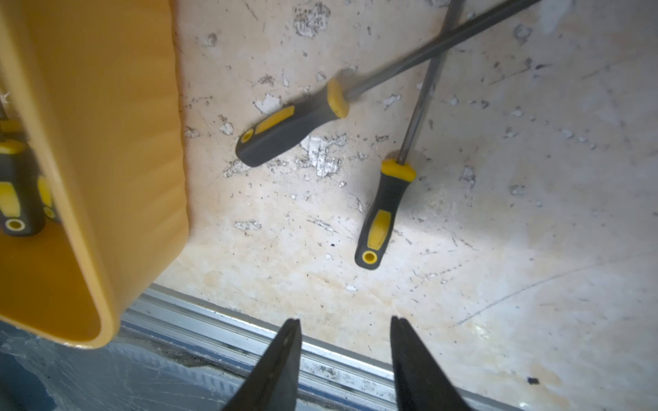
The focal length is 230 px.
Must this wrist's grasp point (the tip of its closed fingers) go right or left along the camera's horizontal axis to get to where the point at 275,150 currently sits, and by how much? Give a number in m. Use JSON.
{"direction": "left", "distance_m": 0.034}

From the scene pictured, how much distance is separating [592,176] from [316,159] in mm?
127

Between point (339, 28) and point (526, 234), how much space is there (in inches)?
5.12

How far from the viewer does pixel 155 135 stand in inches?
4.12

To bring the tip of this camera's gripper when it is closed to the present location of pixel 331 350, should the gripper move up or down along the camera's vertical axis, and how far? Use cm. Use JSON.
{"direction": "down", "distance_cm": 6.5}

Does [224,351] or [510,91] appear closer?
[510,91]

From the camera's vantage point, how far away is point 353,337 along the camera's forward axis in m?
0.18

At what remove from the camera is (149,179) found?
10.7 cm

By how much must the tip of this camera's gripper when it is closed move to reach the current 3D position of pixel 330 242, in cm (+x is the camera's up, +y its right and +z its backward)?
(2.7, -0.8, -5.0)

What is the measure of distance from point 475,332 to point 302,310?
12.2 centimetres

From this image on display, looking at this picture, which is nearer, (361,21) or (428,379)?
(428,379)

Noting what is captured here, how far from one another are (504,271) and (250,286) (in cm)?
17.0

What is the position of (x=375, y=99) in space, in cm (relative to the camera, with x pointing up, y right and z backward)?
(4.4, 1.8, -10.5)

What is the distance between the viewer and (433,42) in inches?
3.65

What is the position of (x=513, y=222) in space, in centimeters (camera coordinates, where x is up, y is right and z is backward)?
(-1.0, 9.1, -11.8)

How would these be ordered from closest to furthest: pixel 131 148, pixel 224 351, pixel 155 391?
pixel 131 148, pixel 224 351, pixel 155 391

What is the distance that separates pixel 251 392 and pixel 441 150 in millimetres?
111

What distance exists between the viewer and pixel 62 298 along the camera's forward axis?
0.14m

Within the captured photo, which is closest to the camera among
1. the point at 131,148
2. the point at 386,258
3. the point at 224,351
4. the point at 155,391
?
the point at 131,148

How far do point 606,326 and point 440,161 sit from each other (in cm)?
14.0

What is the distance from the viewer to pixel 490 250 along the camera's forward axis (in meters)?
0.13

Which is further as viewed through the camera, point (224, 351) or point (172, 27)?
point (224, 351)

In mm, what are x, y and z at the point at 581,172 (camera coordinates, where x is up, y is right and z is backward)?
(12, 110, -103)

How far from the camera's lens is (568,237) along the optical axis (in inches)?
4.57

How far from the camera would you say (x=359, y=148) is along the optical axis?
0.381ft

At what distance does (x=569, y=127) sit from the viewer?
97mm

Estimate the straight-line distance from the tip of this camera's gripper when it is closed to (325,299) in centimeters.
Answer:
7.6
